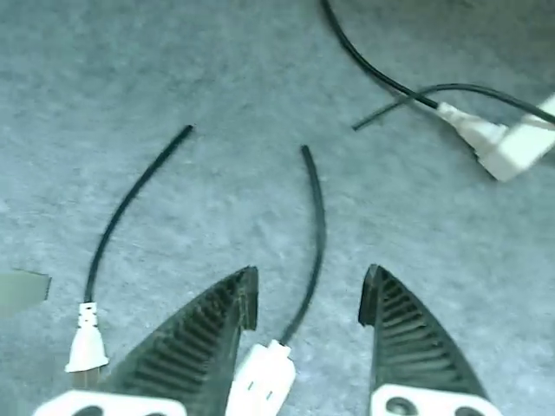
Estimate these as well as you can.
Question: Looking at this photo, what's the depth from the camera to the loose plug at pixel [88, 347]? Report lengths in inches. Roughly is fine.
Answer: 9 inches

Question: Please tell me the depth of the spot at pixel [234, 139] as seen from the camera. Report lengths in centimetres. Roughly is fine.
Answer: 25 centimetres

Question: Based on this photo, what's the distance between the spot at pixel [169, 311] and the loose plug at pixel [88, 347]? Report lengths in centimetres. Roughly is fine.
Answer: 5 centimetres

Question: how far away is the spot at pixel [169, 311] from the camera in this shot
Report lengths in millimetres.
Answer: 242 millimetres

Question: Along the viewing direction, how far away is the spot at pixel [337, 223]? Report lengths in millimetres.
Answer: 241 millimetres

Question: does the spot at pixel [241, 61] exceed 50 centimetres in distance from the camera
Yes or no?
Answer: no

